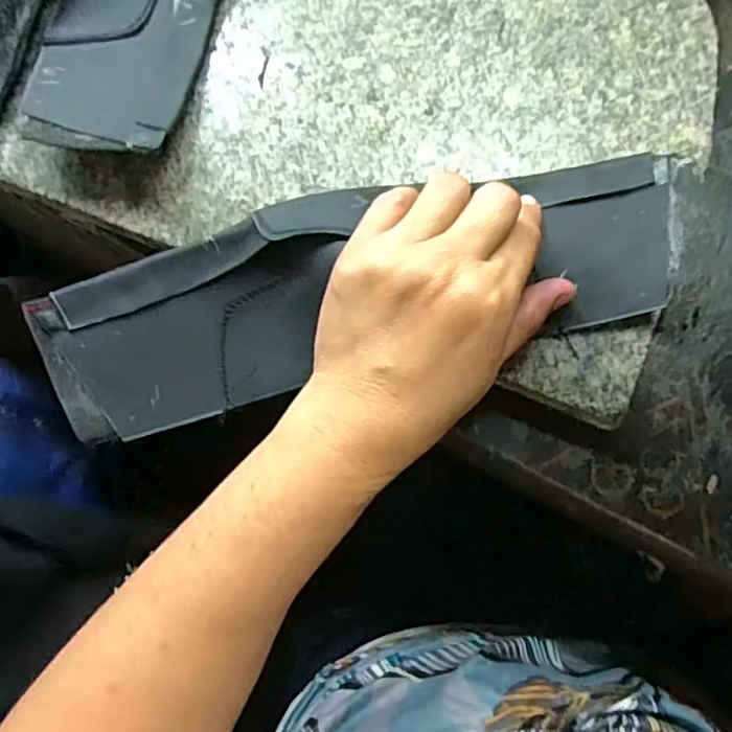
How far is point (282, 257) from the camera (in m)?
0.280
